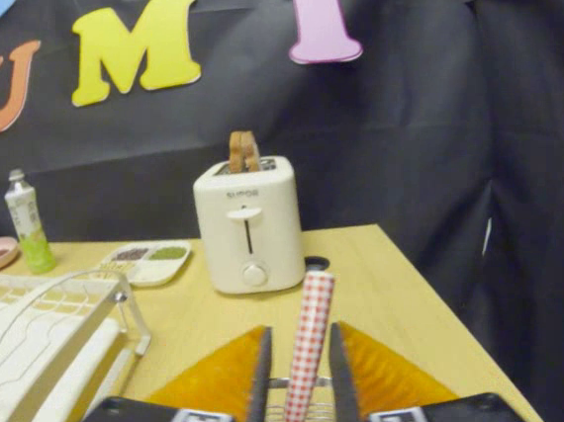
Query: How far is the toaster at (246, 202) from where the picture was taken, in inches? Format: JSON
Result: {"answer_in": 14.1}
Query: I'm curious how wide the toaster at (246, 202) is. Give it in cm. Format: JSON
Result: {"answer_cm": 12.1}
